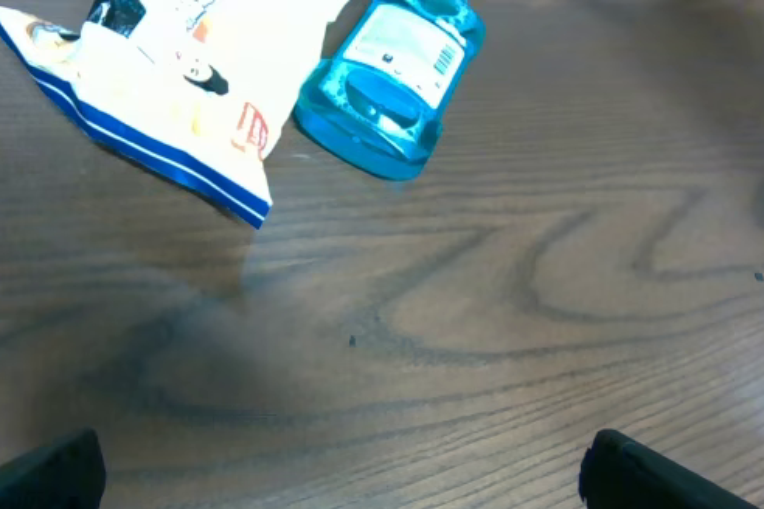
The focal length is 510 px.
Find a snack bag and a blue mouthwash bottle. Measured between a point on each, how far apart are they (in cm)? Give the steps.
Snack bag: pixel (176, 76), depth ≈ 20.5 cm
Blue mouthwash bottle: pixel (376, 92), depth ≈ 26.0 cm
Gap across the image ≈ 8.7 cm
Depth gap = 26.0 - 20.5 = 5.5 cm
Distance = sqrt(gap across the image^2 + depth gap^2) = sqrt(8.7^2 + 5.5^2) = 10.3 cm
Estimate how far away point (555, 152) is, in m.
0.331
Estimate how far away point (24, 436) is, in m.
0.185
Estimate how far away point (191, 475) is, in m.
0.197
